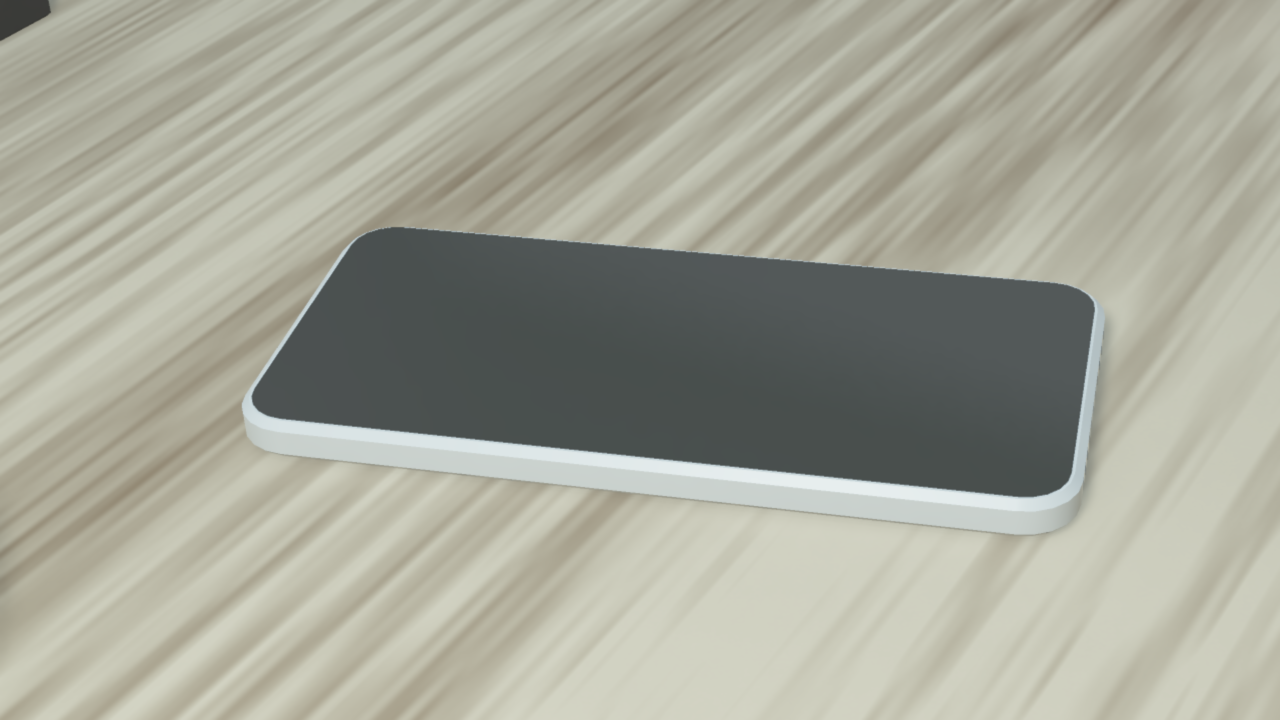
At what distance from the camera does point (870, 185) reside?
0.504 m

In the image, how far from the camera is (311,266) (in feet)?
1.591

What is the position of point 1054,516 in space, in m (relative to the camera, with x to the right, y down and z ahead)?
(0.071, 0.027, 0.394)

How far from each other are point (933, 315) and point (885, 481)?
55mm

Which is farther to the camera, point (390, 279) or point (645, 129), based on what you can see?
point (645, 129)

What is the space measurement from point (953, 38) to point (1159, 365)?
150mm

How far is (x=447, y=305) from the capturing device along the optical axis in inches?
17.85

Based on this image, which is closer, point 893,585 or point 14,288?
point 893,585

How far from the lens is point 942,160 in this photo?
20.16 inches

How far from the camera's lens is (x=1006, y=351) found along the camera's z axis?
1.414ft

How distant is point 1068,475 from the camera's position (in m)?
0.397

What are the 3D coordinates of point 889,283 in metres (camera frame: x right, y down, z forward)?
(0.049, -0.015, 0.453)

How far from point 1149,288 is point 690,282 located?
0.093m

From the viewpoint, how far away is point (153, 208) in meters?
0.509

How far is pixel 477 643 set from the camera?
379 millimetres

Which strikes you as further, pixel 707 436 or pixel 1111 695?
pixel 707 436

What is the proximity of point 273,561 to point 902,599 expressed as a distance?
0.110m
